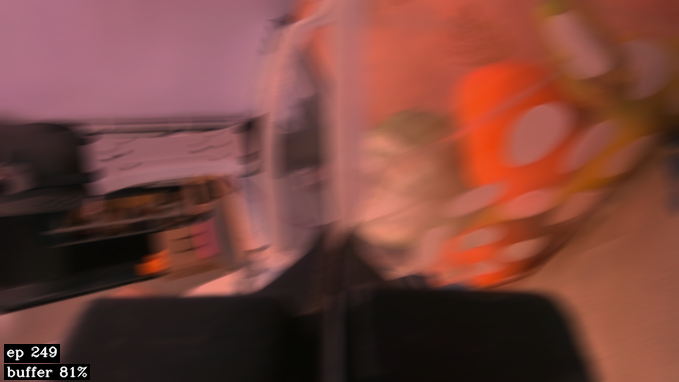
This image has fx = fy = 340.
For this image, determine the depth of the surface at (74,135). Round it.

0.4 m

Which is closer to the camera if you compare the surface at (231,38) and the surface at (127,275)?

the surface at (231,38)

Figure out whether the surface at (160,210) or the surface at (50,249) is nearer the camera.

the surface at (50,249)

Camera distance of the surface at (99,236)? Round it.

3.9 m

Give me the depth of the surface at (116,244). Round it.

3.9 m

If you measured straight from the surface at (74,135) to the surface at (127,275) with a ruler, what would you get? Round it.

4.1 m

